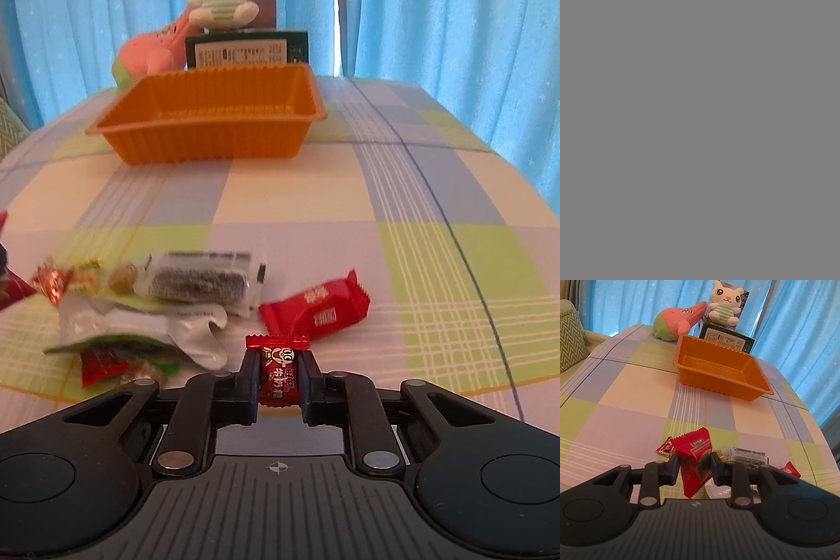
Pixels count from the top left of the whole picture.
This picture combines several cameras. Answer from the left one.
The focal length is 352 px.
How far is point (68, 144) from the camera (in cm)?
46.1
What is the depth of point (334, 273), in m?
0.258
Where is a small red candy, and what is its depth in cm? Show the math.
Pixel: (278, 375)
Edge pixels: (274, 407), (278, 336)
Apparent span = sqrt((278 - 274)^2 + (407 - 336)^2) = 71 px
Real span ≈ 2.6 cm
Distance = focal length * real span / apparent span = 352 * 2.6 / 71 = 12.9 cm
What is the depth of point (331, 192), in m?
0.338
